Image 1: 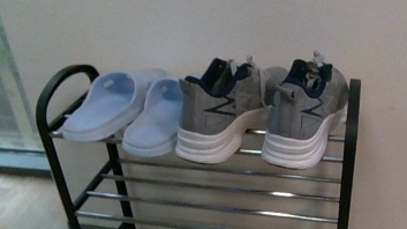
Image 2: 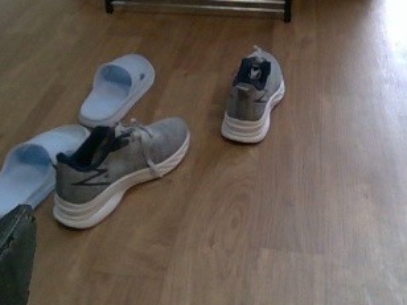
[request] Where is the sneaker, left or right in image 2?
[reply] left
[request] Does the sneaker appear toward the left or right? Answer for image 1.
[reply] right
